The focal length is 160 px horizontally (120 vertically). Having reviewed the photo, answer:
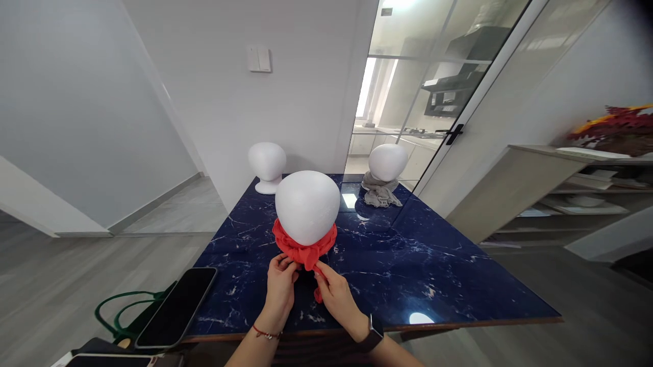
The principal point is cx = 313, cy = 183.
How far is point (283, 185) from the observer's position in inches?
14.64

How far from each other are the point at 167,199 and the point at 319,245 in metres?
2.352

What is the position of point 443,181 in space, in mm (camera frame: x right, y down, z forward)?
(1055, -25, 1284)

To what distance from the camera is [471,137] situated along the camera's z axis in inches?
40.89

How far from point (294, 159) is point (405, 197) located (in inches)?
23.47

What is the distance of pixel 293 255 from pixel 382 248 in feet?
0.915

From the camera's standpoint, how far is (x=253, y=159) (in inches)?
25.70

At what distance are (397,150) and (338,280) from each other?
62.0 centimetres

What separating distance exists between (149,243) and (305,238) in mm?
1721

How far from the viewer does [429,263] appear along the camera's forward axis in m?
0.430

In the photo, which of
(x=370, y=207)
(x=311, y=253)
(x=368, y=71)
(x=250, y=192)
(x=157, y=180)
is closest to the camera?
(x=311, y=253)

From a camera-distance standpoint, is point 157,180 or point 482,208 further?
point 157,180

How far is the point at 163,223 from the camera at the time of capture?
5.061 ft

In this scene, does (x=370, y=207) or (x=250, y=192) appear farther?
(x=250, y=192)

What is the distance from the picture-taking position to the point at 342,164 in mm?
957

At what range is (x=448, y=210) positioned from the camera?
1.348 metres

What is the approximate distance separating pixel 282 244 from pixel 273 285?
0.112 metres

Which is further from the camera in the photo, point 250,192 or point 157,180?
point 157,180

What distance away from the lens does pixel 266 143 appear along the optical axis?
0.637 m

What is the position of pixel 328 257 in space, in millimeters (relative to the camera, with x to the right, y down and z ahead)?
(41, 269, 436)

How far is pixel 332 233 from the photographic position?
0.431m

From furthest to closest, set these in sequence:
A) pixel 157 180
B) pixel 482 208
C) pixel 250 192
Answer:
pixel 157 180
pixel 482 208
pixel 250 192

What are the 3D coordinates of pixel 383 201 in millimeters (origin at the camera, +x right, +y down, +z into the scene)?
(298, 99, 668)
